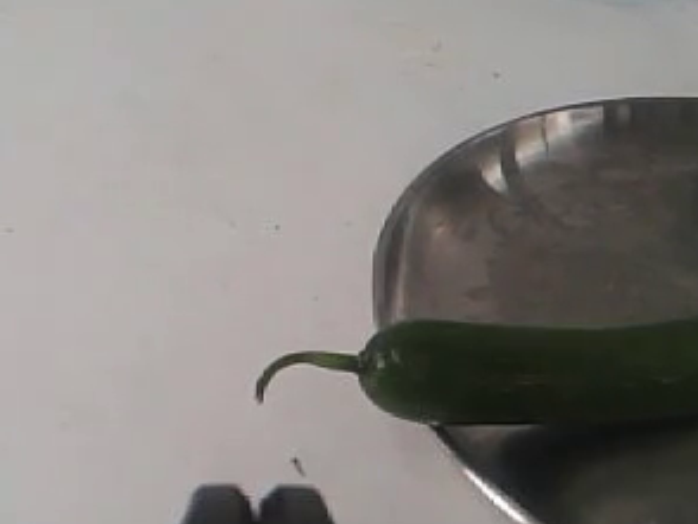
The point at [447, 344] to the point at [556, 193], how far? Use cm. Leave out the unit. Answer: 14.0
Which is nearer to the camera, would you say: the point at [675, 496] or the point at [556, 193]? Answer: point at [675, 496]
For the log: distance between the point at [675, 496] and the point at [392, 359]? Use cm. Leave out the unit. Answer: 8.7
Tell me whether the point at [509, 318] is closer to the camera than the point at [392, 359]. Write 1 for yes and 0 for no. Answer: 0
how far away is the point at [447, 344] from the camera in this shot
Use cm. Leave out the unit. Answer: 31.8
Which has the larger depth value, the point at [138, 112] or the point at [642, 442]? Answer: point at [138, 112]
